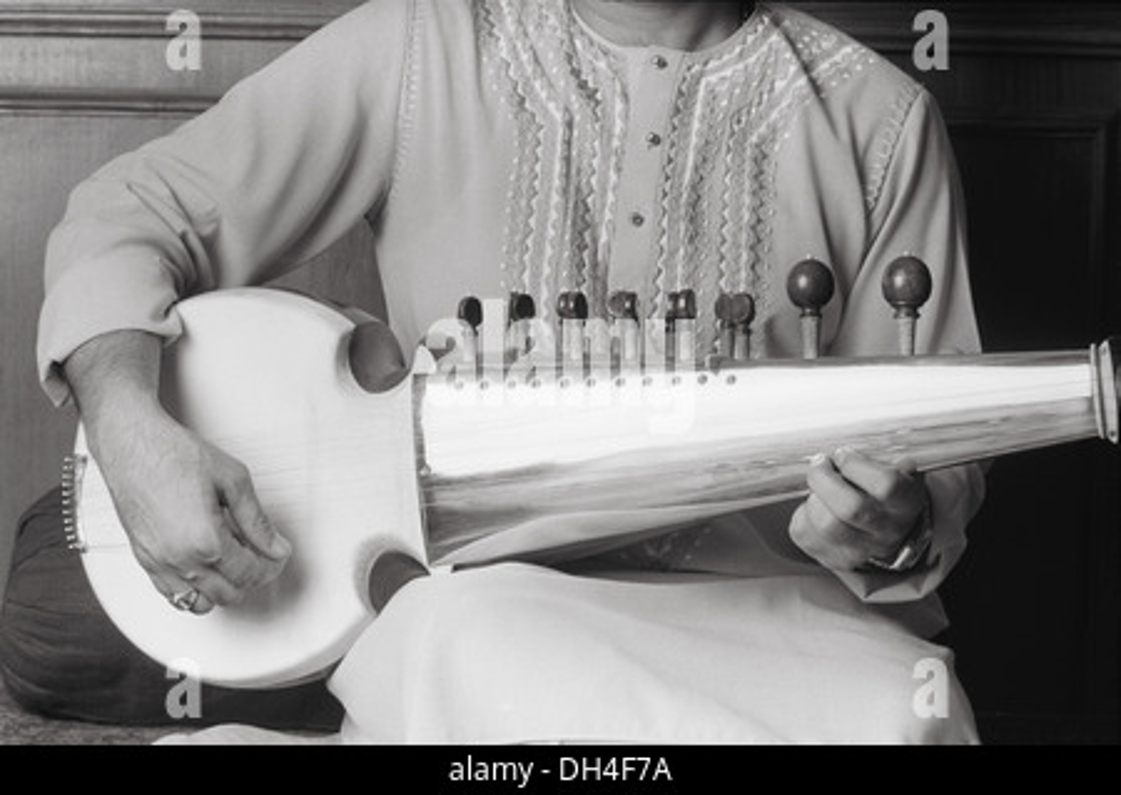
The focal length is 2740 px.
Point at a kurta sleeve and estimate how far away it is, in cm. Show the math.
Location: (942, 322)
Endpoints: (917, 98), (922, 596)
Apparent size = sqrt((922 - 917)^2 + (596 - 98)^2) = 498 px
True size: about 36.0 cm
Distance = focal length * true size / apparent size = 2740 * 36.0 / 498 = 198.1 cm
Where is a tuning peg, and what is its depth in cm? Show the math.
Location: (810, 300)
Endpoints: (810, 257), (810, 357)
Apparent size = 357 - 257 = 100 px
True size: about 6.1 cm
Distance = focal length * true size / apparent size = 2740 * 6.1 / 100 = 167.1 cm
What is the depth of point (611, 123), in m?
1.97
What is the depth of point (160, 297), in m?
1.83
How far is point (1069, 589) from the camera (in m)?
2.62
